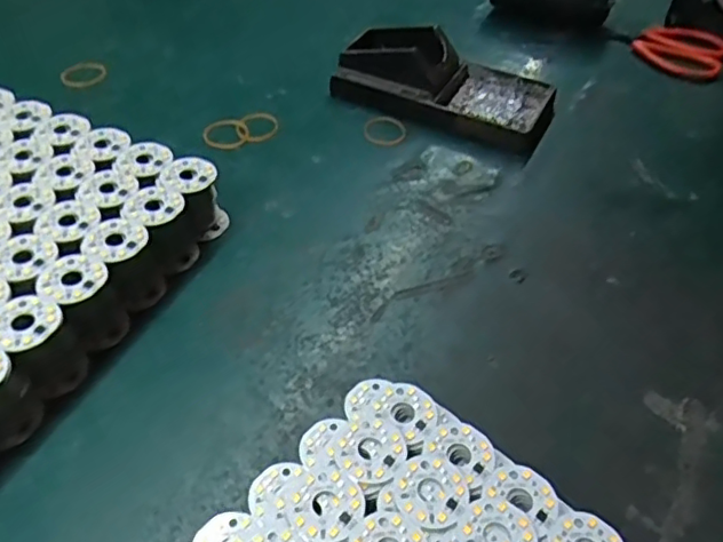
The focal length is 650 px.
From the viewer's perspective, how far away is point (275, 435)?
30.1cm

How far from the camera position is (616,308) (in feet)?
1.208

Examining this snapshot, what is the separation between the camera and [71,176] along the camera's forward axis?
36.3cm

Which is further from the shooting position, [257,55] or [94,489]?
[257,55]

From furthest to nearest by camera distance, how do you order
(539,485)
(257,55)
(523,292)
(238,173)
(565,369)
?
1. (257,55)
2. (238,173)
3. (523,292)
4. (565,369)
5. (539,485)

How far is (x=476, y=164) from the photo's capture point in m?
0.453

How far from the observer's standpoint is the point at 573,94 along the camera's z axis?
505mm

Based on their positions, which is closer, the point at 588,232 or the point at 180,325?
the point at 180,325

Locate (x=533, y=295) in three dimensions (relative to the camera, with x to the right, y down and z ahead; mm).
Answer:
(99, 14, 369)

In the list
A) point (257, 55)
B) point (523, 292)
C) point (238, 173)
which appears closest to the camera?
point (523, 292)

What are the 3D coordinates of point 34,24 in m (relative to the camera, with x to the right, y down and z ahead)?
(-0.292, -0.221, 0.577)

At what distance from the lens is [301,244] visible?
38.8 centimetres

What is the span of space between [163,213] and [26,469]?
0.457 feet

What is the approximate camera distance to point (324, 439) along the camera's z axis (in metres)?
0.299

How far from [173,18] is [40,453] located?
1.482ft

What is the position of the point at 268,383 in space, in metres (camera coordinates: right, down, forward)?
(-0.046, 0.056, 0.320)

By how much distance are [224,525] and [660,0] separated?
0.617 meters

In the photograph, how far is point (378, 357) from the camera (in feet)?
1.102

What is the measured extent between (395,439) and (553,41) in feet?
1.450

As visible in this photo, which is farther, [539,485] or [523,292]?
[523,292]

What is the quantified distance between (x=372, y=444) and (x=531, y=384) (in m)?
0.096

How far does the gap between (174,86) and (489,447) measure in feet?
1.239

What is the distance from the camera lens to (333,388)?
1.051 feet
